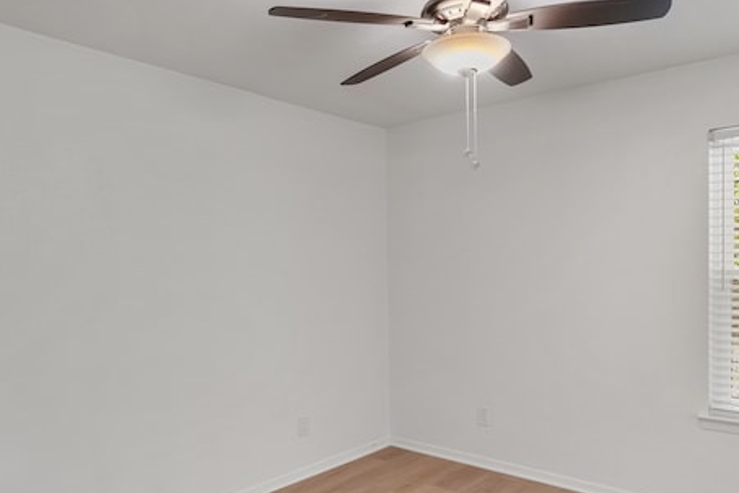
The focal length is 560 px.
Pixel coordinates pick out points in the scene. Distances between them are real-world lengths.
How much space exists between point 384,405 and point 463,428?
0.67m

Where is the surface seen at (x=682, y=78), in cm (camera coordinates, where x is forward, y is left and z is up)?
(281, -162, 87)

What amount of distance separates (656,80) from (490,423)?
2259mm

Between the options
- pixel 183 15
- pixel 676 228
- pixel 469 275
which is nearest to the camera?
pixel 183 15

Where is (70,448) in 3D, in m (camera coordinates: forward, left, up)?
(2.59, 1.32, -0.90)

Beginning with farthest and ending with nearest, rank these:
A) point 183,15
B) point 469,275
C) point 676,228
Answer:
point 469,275
point 676,228
point 183,15

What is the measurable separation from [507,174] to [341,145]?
3.78 ft

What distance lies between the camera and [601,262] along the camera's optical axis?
3080 millimetres

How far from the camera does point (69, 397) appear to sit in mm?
2595

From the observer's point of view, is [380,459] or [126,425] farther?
[380,459]

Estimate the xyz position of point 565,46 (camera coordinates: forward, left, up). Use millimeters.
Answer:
(2590, -917, 931)

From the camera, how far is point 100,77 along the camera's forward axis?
2777 millimetres

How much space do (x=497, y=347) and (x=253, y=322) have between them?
1528 mm

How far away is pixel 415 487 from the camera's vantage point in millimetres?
3299

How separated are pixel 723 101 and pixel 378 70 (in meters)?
1.78

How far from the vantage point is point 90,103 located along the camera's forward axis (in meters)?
2.74

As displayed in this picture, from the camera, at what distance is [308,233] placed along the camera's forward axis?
367 cm

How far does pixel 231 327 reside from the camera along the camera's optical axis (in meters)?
3.23

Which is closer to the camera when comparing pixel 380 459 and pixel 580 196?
pixel 580 196

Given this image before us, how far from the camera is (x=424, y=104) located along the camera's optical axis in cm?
357

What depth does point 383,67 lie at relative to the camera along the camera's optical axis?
219cm

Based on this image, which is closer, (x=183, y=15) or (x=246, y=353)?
(x=183, y=15)

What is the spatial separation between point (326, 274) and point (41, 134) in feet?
5.77
